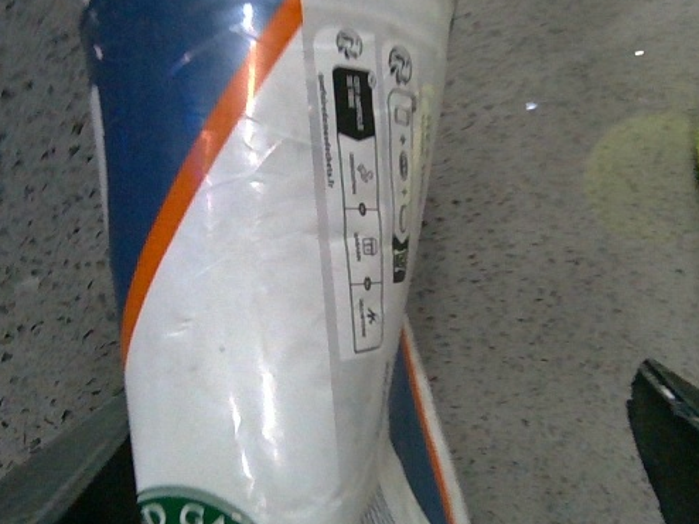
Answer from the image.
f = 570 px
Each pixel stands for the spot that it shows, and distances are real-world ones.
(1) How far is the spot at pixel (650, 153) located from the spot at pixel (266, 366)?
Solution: ~243 millimetres
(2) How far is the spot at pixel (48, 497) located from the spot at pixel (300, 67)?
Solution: ~59 millimetres
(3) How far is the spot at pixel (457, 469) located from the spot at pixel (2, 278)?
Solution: ~137 millimetres
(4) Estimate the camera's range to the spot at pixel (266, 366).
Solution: ~68 millimetres
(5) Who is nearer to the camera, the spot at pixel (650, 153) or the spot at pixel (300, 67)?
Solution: the spot at pixel (300, 67)
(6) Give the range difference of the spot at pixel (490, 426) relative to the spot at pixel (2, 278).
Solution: ~62 millimetres
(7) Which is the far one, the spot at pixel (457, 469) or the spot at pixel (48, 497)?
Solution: the spot at pixel (457, 469)
